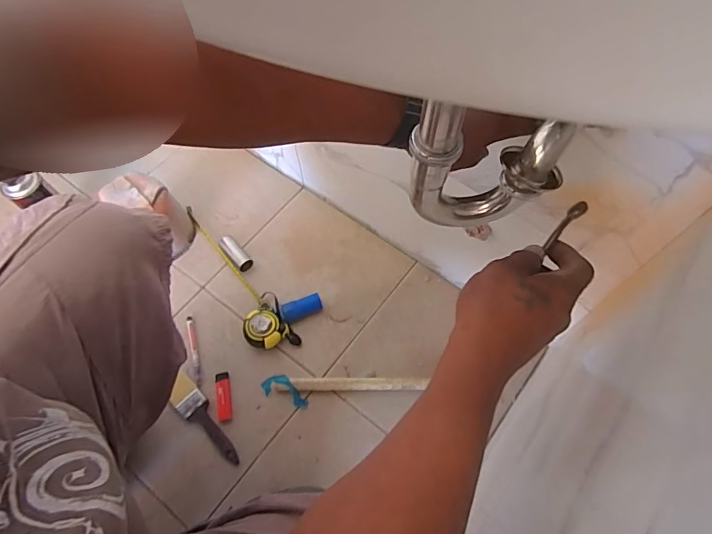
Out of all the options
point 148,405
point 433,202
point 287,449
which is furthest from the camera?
point 287,449

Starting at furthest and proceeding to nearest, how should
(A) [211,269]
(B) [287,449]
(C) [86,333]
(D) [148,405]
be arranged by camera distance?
(A) [211,269] > (B) [287,449] > (D) [148,405] > (C) [86,333]

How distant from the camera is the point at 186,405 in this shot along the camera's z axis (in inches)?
32.17

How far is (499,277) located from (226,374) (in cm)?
63.5

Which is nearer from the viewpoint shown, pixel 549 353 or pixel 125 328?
pixel 125 328

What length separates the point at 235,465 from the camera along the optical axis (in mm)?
781

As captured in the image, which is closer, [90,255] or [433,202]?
[433,202]

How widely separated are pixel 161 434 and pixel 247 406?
149 mm

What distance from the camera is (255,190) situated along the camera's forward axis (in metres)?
1.026

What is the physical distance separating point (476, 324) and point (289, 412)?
1.856 feet

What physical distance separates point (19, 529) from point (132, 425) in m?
0.260

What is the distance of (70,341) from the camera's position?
18.72 inches

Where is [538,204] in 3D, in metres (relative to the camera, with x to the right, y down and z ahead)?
(0.230, -0.078, 0.570)

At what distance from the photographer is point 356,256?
92.0cm

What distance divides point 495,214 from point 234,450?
0.606 metres

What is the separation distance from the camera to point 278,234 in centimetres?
96.8

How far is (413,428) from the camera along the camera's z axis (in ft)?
1.008

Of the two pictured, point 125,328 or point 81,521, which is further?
point 125,328

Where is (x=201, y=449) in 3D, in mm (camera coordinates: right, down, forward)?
(-262, 311, 797)

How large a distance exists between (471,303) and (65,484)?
30.2cm

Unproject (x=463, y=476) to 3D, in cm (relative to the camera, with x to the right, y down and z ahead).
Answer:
(6.9, 13.4, 29.2)

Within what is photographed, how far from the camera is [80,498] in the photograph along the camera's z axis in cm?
30.5

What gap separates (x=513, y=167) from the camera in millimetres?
409
